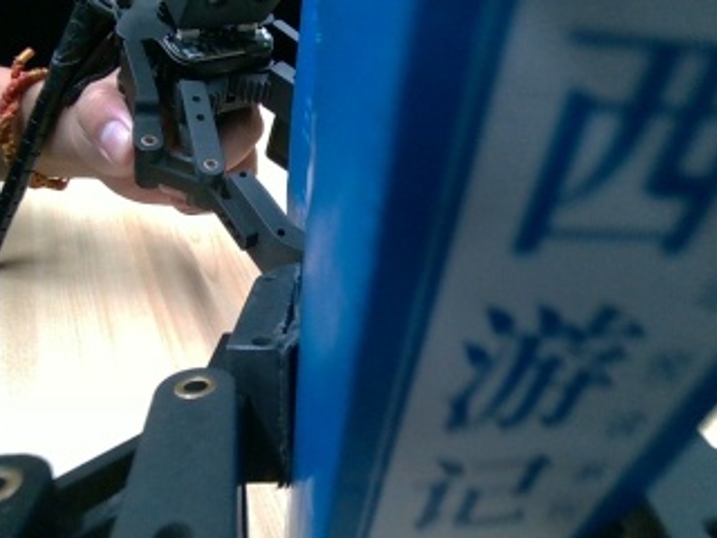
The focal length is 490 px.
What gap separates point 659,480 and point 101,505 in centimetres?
6.7

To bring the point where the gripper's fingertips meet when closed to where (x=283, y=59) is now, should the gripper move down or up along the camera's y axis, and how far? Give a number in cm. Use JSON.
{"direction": "up", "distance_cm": 10.3}

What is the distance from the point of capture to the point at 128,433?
217 mm

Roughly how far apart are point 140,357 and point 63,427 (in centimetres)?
4.9

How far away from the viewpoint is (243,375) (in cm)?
7.5

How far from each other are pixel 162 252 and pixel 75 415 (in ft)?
0.44

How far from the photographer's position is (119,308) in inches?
11.10

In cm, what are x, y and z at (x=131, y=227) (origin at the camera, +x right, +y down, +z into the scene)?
(-16.7, -3.1, 35.1)

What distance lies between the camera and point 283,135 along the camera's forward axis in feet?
0.79

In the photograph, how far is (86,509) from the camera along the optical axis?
0.201ft

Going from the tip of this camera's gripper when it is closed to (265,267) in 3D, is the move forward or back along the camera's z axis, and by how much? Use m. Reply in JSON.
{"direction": "forward", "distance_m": 0.061}

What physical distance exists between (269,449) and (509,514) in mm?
37

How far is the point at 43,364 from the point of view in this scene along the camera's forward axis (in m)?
0.24

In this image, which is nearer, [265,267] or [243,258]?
[265,267]

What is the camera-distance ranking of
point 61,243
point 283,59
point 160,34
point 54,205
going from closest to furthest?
1. point 160,34
2. point 283,59
3. point 61,243
4. point 54,205

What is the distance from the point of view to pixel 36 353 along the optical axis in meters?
0.25

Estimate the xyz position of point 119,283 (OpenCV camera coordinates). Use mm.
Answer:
(-150, 9, 300)

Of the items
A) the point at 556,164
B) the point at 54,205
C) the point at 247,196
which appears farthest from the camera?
the point at 54,205

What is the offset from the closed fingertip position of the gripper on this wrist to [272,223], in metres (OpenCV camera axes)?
(-0.034, -0.022, 0.052)

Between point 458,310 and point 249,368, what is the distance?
0.04m

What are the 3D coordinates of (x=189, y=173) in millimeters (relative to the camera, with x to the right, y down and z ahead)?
(-62, -35, 176)

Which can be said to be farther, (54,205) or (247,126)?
(54,205)

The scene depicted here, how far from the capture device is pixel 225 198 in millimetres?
176

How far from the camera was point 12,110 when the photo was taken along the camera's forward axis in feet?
0.83

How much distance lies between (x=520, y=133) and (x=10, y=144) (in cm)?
30.9

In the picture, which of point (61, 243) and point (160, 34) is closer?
point (160, 34)

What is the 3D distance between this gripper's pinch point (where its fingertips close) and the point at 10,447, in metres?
0.20
